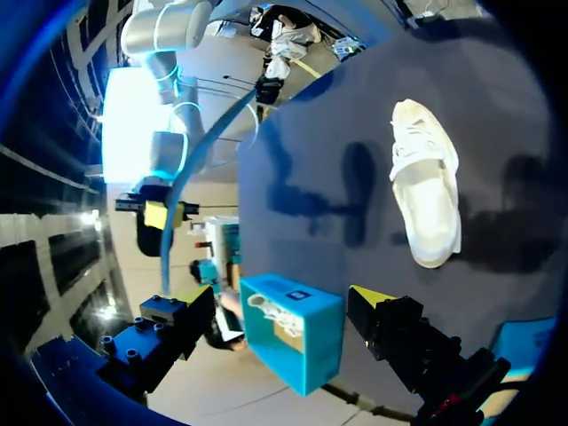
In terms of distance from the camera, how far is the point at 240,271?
1.845 m

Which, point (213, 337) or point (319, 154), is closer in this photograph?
point (319, 154)

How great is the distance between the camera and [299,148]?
56.2 centimetres

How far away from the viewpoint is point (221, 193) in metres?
2.173

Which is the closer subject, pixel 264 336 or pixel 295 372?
pixel 295 372

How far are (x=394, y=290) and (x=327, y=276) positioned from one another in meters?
0.195

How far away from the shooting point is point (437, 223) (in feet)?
0.676

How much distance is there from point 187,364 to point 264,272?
202.2cm

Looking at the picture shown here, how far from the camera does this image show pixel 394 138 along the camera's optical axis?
31.1cm

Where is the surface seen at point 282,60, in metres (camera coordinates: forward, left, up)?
(1.738, -0.006, 1.954)

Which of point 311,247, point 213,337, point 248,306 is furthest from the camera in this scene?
point 213,337

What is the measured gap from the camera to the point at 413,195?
0.231 metres

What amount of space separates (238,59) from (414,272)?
290.1 centimetres

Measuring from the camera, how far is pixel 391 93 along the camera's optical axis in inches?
11.46

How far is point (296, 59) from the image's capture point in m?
1.645

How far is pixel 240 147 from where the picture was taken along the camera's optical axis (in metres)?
0.968

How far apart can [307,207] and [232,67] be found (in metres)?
2.454

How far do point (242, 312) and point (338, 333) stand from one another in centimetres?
37.8

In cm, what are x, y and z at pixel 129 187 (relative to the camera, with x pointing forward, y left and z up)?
(147.8, 161.6, 31.5)

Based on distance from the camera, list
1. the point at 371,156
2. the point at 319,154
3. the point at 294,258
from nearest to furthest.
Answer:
1. the point at 371,156
2. the point at 319,154
3. the point at 294,258

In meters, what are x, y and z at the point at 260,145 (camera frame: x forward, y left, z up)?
(0.771, 0.094, 0.310)

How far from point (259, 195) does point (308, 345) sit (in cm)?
59.8

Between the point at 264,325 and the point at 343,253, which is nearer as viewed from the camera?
the point at 343,253
